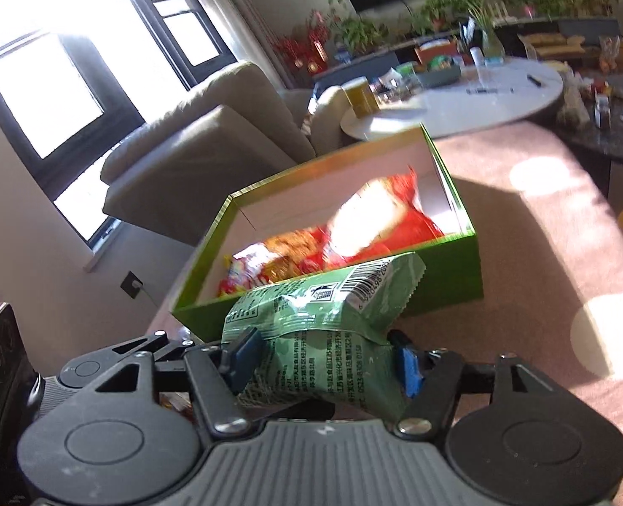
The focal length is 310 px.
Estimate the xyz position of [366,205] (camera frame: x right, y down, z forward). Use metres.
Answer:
(0.046, -0.041, 0.264)

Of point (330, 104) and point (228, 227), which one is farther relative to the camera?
point (330, 104)

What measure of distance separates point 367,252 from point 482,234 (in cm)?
12.0

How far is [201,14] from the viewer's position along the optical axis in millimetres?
1765

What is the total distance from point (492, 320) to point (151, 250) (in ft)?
4.39

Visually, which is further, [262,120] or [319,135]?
[319,135]

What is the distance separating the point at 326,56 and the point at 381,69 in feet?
1.43

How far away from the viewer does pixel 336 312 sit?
0.370 ft

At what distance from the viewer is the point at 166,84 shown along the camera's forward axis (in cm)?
156.3

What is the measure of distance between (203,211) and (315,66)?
1.91 m

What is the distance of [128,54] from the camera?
51.06 inches

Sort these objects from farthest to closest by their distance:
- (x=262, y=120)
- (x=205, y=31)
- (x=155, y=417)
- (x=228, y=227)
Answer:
(x=205, y=31) → (x=262, y=120) → (x=228, y=227) → (x=155, y=417)

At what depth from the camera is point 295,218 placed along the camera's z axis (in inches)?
17.02

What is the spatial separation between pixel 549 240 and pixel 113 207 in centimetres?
96.5

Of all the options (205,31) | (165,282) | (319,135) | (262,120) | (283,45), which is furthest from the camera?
(283,45)

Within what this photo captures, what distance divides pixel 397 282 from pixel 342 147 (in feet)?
2.86

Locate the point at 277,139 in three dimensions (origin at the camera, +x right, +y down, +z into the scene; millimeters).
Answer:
(-81, -268, 708)

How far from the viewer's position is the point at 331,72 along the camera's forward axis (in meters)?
2.10

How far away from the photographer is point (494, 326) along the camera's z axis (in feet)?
0.64

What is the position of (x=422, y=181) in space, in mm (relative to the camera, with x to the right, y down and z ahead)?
(134, -87, 358)

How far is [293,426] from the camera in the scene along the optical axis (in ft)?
0.18

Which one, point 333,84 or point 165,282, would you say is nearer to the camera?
point 165,282

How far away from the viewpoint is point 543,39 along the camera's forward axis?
129.5 cm
